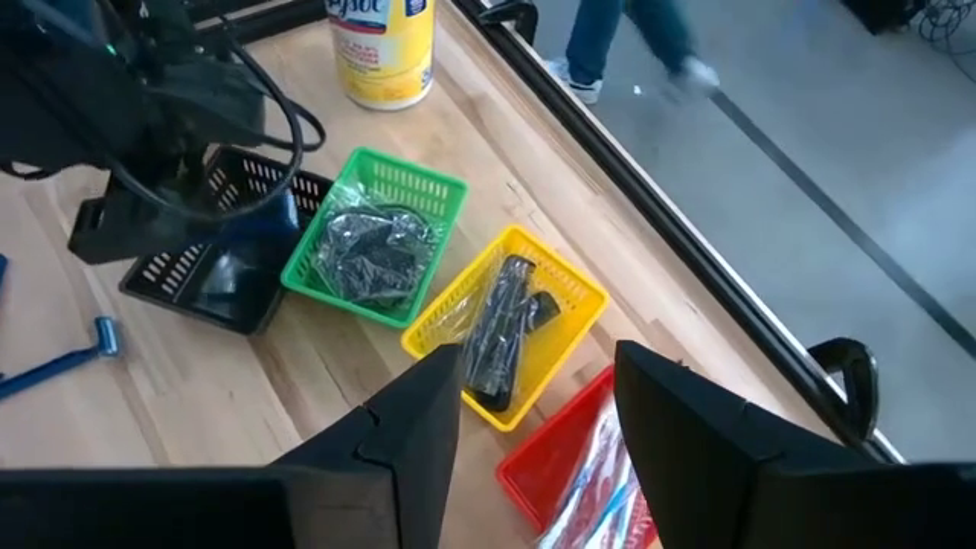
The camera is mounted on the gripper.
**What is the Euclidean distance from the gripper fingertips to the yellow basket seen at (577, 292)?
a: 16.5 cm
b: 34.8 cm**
b

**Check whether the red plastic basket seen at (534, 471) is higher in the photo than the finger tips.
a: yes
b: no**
b

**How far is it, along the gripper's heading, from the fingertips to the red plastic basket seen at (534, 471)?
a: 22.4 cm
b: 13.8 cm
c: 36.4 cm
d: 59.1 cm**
a

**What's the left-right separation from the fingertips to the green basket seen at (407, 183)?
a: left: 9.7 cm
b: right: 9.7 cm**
a

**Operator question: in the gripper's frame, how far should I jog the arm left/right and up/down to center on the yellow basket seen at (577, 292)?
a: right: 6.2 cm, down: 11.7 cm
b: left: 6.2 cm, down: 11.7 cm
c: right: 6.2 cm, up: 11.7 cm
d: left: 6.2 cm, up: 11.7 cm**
a

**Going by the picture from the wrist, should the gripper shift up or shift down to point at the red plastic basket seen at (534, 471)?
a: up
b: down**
b

